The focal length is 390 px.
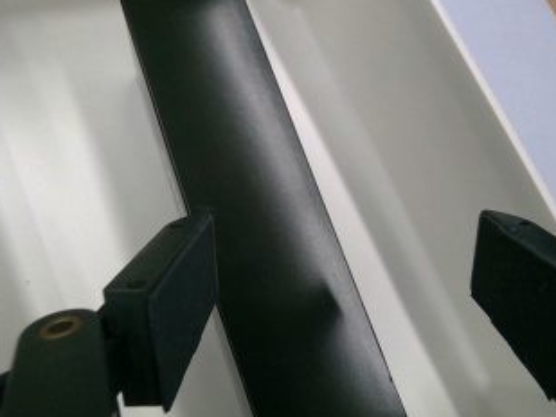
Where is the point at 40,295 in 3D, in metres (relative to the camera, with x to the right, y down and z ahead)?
(-0.095, 0.035, 0.166)

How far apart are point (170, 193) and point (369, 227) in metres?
0.105

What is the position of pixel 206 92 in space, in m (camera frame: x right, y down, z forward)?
(-0.026, -0.043, 0.148)

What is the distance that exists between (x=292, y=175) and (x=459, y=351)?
0.461ft

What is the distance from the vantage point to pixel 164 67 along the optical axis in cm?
14.7

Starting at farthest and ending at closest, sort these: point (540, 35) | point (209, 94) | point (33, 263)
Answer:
1. point (540, 35)
2. point (33, 263)
3. point (209, 94)

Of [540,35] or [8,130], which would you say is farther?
[540,35]

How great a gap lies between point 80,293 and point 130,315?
4.74 inches

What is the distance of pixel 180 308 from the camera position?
0.247ft

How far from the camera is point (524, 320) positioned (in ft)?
0.248

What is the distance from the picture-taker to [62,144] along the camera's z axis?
0.608 feet

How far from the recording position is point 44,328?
6.6 cm

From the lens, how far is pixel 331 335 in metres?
0.131

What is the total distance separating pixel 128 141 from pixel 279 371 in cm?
13.0

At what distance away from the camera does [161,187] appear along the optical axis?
191 millimetres

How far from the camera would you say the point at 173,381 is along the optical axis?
72 millimetres

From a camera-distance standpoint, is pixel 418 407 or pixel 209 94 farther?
pixel 418 407

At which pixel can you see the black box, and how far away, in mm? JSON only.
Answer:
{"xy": [240, 173], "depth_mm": 141}
